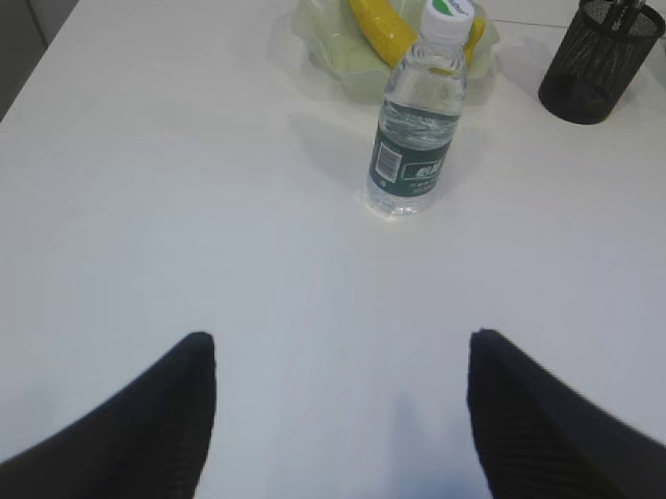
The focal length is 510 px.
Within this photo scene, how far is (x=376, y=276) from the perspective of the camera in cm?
40.9

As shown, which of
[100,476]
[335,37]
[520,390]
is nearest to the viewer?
[100,476]

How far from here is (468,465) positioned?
0.327 m

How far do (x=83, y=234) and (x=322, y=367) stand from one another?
216mm

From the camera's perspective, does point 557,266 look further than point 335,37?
No

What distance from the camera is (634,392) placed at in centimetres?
36.9

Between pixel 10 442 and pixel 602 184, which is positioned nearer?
pixel 10 442

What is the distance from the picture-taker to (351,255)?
0.419 metres

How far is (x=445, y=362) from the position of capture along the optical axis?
369 millimetres

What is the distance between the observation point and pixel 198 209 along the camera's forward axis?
433mm

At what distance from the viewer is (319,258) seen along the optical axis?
1.358 ft

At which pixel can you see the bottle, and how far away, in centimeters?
[418,115], 36.5 centimeters

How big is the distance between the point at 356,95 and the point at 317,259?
199 mm

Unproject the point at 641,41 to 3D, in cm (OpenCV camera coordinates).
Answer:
(28.8, -17.9, 48.3)

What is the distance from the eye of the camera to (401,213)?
17.61 inches

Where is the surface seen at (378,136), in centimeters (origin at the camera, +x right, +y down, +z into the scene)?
(3.6, -7.6, 40.5)

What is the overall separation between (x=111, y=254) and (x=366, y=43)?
37.4 centimetres

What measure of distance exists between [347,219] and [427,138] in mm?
103
